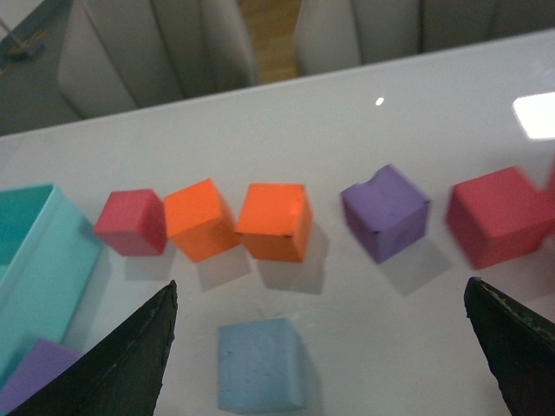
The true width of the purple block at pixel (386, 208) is 77mm.
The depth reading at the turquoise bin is 383mm.
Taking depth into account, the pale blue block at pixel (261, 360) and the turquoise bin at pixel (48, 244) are 281mm apart.
